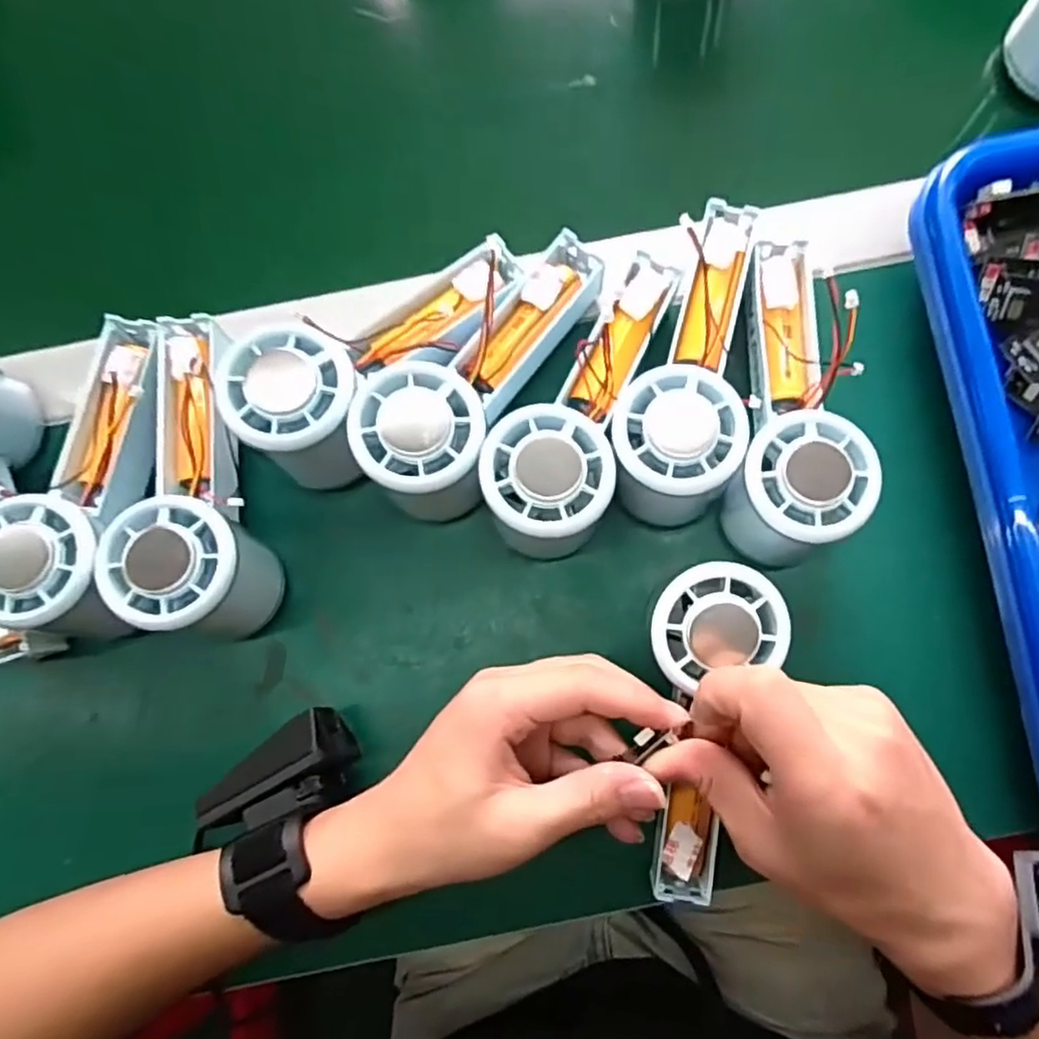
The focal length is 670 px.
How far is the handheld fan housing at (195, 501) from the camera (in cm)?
31.3
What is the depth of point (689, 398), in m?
0.286
